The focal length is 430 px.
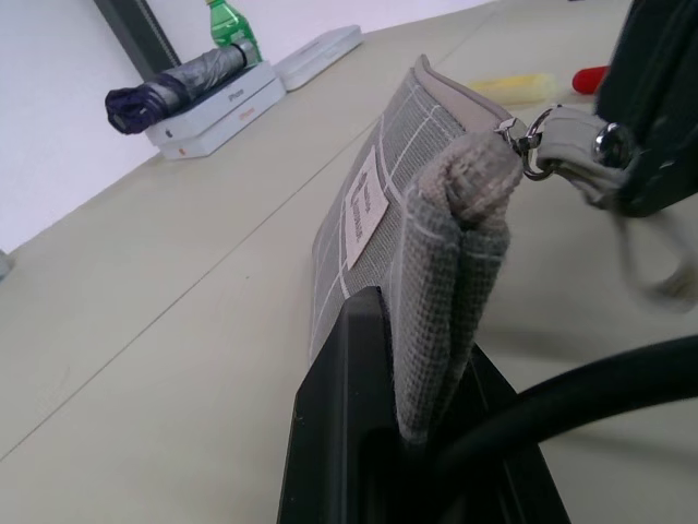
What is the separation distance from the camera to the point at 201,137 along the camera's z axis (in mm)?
533

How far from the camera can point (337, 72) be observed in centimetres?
63.5

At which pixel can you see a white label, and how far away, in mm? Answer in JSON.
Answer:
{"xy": [365, 206], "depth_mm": 146}

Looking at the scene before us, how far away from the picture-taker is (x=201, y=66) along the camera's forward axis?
56.9 cm

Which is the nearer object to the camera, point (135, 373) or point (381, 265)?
point (381, 265)

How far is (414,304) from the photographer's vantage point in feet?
0.190

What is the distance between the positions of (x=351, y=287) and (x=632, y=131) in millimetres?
86

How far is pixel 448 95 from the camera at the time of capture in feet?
0.387

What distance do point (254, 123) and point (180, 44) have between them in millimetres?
472

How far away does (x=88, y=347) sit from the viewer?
29.4 centimetres

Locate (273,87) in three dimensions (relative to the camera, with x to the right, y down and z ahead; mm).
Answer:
(-107, -250, 615)

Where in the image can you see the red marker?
[589,80]

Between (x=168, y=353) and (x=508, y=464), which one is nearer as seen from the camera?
(x=508, y=464)

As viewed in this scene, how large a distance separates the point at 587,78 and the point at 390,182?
0.829 ft

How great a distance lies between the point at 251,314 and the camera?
254mm

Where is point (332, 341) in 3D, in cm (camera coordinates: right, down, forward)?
(-0.3, 1.3, 7.3)

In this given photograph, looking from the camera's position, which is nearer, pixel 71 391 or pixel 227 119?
pixel 71 391

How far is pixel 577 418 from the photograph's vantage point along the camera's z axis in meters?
0.053

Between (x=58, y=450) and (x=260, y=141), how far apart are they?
0.384 metres
